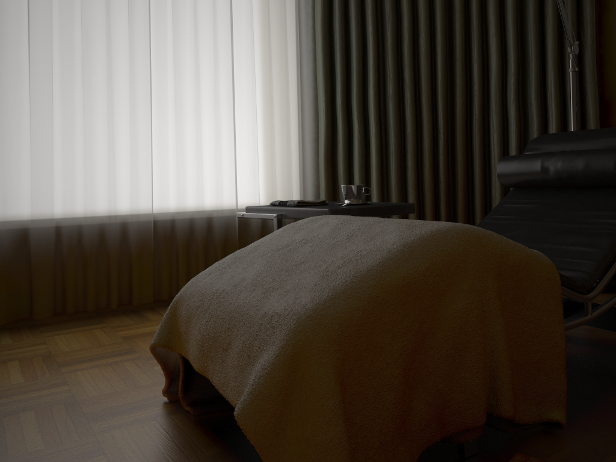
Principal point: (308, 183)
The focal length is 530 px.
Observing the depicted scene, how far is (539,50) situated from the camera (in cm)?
286

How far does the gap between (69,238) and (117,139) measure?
1.69 feet

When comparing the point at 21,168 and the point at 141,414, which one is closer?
the point at 141,414

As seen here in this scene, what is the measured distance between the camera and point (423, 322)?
3.62 ft

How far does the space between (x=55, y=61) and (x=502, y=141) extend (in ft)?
7.59

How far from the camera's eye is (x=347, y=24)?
3125 millimetres

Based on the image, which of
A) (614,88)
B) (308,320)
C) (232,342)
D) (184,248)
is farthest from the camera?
(614,88)

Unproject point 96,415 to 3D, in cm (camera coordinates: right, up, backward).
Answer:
(-57, -63, -143)

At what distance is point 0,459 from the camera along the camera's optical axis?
121cm

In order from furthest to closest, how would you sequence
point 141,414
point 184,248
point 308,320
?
point 184,248
point 141,414
point 308,320

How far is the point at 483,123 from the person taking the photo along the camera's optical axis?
118 inches

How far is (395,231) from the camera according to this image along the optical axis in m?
1.23

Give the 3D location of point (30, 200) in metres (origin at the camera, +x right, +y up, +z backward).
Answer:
(-1.23, -0.08, -2.36)

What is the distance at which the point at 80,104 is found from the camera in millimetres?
2491

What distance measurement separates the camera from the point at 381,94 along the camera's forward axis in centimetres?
308

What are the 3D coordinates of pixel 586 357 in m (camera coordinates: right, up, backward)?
(0.94, -0.59, -1.80)

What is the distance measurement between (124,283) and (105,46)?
1150 mm

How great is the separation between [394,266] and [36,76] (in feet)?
6.53

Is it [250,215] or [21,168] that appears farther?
[21,168]

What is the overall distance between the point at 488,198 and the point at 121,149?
6.60 ft

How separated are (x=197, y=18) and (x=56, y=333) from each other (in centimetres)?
166

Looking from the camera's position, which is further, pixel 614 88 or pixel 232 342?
pixel 614 88

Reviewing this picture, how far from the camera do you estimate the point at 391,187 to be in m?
3.00
